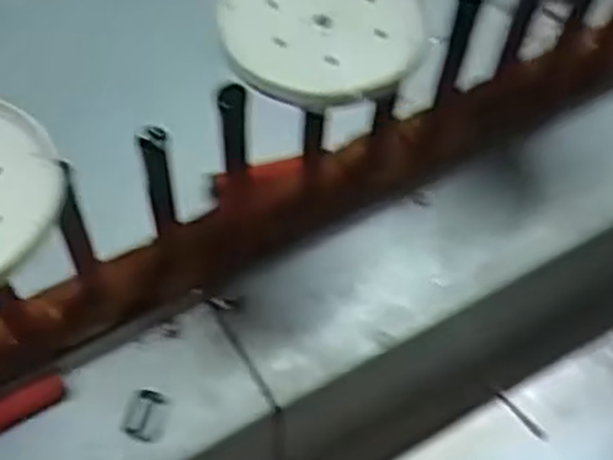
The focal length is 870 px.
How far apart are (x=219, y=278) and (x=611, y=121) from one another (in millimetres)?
314

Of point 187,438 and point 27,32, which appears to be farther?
point 27,32

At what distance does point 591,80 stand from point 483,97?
8.7 cm

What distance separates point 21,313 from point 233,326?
0.137m

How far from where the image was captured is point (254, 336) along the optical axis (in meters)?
0.571

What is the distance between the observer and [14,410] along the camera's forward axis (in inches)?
20.76

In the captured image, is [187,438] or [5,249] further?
[187,438]

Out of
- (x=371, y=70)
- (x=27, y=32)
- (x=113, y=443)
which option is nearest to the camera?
(x=371, y=70)

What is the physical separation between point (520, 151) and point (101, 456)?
0.362m

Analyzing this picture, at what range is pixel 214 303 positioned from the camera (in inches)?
22.70

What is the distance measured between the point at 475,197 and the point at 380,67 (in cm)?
20.9

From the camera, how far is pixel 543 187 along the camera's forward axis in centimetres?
63.4

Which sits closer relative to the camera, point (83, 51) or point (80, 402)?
point (80, 402)

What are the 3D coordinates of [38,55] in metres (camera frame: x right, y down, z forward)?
(-0.283, -0.184, 0.902)

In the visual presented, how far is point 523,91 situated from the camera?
2.106 feet

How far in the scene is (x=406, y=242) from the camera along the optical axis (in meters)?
0.602

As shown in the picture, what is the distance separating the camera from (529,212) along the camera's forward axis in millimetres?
626

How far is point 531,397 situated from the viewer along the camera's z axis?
2.460 feet

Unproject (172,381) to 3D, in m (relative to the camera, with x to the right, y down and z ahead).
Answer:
(-0.085, 0.097, 0.544)

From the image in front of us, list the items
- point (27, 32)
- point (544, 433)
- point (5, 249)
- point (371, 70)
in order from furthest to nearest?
point (27, 32) > point (544, 433) > point (371, 70) > point (5, 249)

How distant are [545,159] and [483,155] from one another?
0.047 metres

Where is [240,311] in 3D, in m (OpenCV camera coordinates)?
(-0.044, 0.055, 0.575)

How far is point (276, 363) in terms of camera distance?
1.853ft
